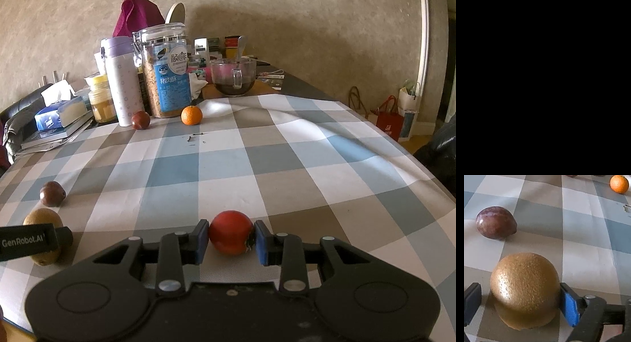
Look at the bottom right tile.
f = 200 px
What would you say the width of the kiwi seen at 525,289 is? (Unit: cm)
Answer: 4.7 centimeters
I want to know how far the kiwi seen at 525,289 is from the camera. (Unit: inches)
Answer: 4.8 inches
